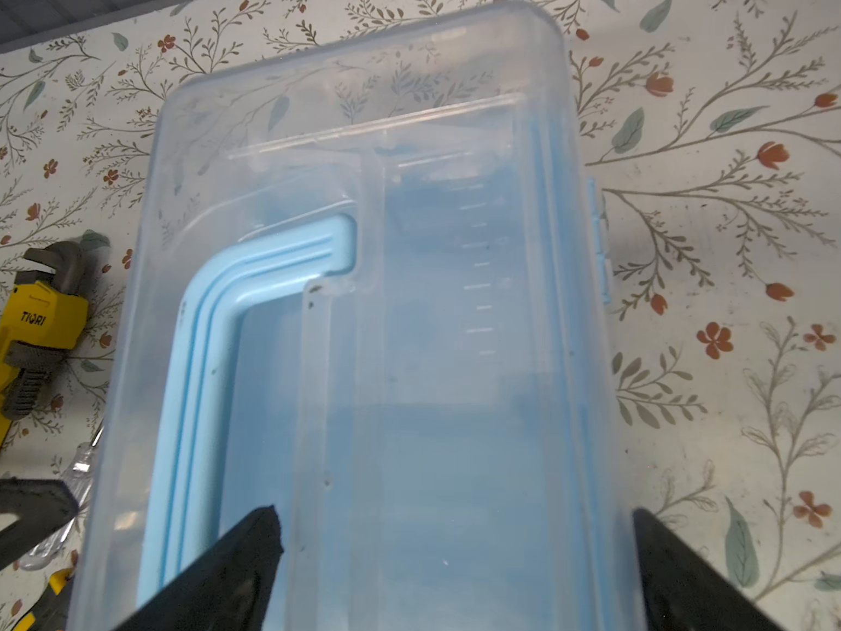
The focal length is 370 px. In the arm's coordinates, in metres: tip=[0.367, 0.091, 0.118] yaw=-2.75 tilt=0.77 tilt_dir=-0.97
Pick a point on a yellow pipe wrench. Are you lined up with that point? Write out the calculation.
Yellow pipe wrench: at (31, 329)
Spot straight below the gripper: (488, 479)
Gap right in the picture ~ -0.319 m
Gap up in the picture ~ 0.090 m
Picture right, in the arm's axes = (cos(yaw), sin(yaw)) = (cos(-2.75), sin(-2.75)) = (-0.924, -0.382)
Picture up, in the arm's axes = (-sin(yaw), cos(yaw)) = (0.382, -0.924)
Move = gap right * picture right + gap up * picture up = -0.319 * (-0.924, -0.382) + 0.090 * (0.382, -0.924) = (0.329, 0.039) m
Goal = tip + move = (0.367, 0.091) + (0.329, 0.039) = (0.696, 0.130) m
Distance to move = sqrt(0.329**2 + 0.039**2) = 0.331 m
Lined up (within 0.02 m)? 0.331 >= 0.02, so no
